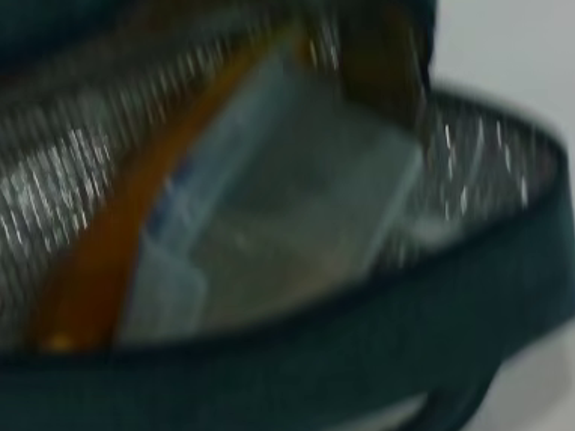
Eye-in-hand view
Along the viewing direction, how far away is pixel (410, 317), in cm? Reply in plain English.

In this image, the depth of pixel (410, 317) is roughly 24.1 centimetres.

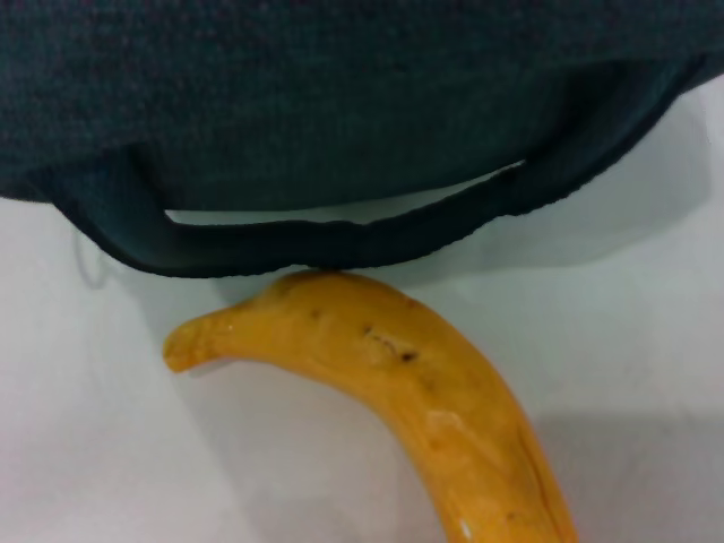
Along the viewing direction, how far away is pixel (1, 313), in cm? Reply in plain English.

In this image, the depth of pixel (1, 313) is roughly 24.0 centimetres.

